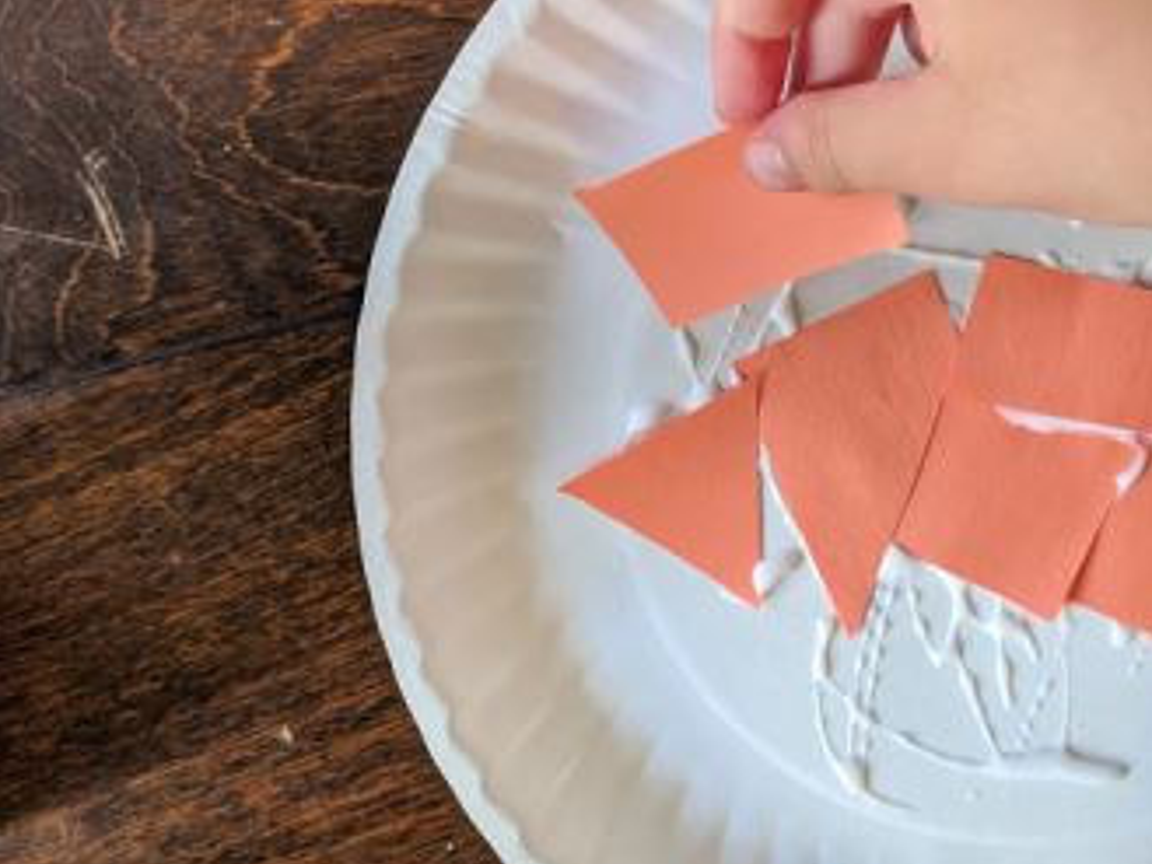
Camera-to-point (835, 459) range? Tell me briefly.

51.4 centimeters, roughly.

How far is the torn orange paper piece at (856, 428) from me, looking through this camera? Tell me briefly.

About 51.4 centimeters.

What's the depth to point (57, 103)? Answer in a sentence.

That's 52.9 centimeters.

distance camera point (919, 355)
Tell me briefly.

51.4 centimeters, roughly.

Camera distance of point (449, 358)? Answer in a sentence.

The camera is 51.8 centimeters from point (449, 358).

